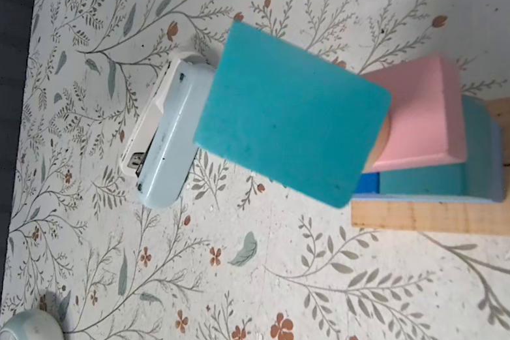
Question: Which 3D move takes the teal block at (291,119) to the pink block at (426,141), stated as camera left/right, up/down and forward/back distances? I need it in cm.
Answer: Right: 4.0 centimeters, down: 0.5 centimeters and forward: 2.4 centimeters

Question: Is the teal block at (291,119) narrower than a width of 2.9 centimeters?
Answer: No

